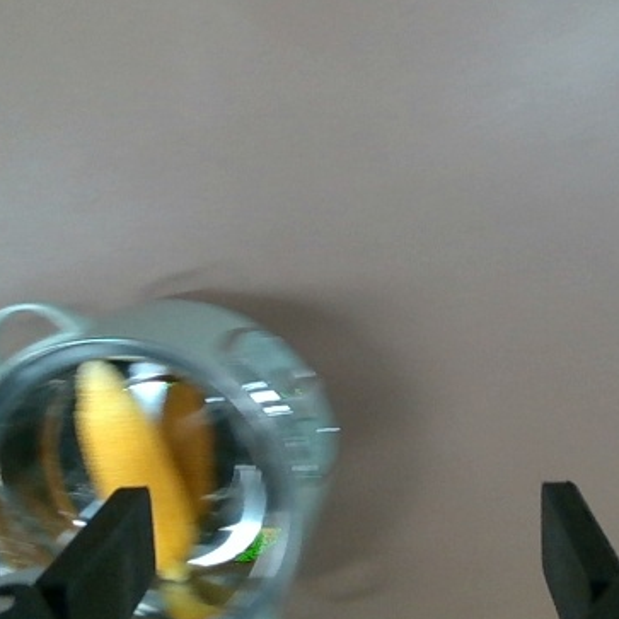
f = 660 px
remaining gripper advance to the corn located at [123, 445]? Reply in plain English.
Answer: About 258 mm along the axis.
Does the corn located at [123, 445] lie on the left-hand or right-hand side of the gripper? Reply in plain English.
Answer: Left, that's it.
